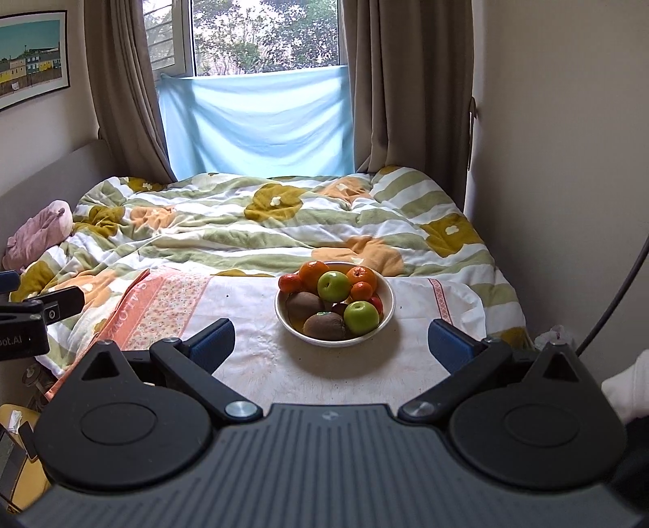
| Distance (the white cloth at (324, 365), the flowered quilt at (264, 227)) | 780 millimeters. |
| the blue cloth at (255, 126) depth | 1614 millimeters. |
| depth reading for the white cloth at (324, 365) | 427 millimeters. |
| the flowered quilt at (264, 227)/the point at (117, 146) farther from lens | The point at (117, 146). |
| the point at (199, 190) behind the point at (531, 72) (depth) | 664 millimeters. |
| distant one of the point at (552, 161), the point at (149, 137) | The point at (149, 137). |
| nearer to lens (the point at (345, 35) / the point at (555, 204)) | The point at (555, 204). |
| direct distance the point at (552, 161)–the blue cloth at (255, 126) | 1497 millimeters. |
